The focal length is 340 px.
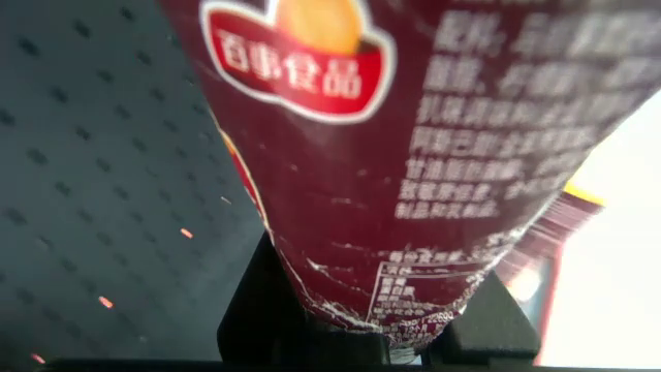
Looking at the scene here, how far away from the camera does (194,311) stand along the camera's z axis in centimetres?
27.1

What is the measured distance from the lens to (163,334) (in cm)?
24.8
